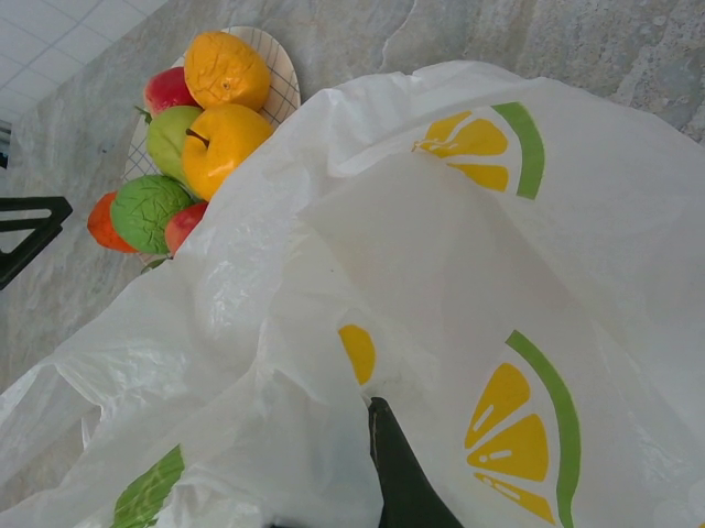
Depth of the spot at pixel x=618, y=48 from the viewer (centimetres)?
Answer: 24.4 cm.
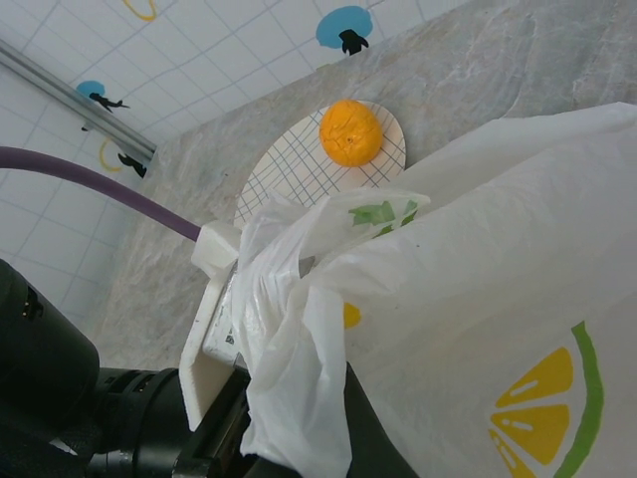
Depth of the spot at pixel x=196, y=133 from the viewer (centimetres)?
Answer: 78.2 cm.
